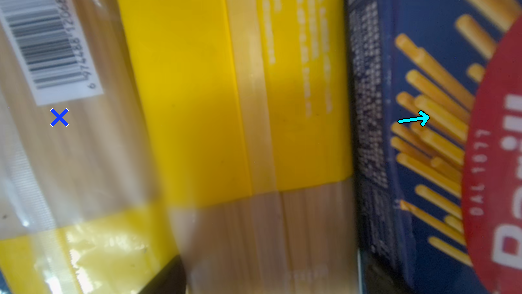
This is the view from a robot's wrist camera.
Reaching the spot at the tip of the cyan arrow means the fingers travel 5 cm right, 6 cm up and 0 cm back.
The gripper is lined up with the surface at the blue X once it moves 8 cm left and 6 cm up.
